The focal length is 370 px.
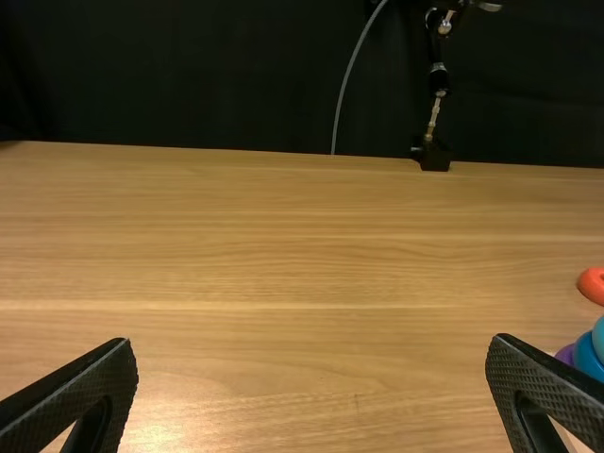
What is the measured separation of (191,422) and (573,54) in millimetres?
822

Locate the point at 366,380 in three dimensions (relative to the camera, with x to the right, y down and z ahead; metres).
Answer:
(0.043, 0.109, 0.257)

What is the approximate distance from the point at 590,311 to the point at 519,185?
284 mm

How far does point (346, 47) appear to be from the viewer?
0.621 meters

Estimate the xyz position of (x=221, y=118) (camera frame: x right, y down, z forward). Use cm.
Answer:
(-15.3, -19.4, 67.3)

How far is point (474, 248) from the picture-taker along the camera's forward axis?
0.412m

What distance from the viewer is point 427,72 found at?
0.589 m

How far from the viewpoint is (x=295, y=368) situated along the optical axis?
0.261m

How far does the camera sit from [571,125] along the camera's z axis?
2.375ft

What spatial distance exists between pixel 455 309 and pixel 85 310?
1.013ft

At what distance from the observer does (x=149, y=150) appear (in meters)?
0.567

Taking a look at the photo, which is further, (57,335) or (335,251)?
(335,251)

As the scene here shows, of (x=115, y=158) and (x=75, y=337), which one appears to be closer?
(x=75, y=337)

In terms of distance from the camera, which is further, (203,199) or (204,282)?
(203,199)

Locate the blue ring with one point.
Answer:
(587, 357)

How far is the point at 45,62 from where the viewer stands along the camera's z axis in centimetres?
60.2

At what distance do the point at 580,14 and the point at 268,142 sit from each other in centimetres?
58.3

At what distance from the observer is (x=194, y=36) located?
1.961ft
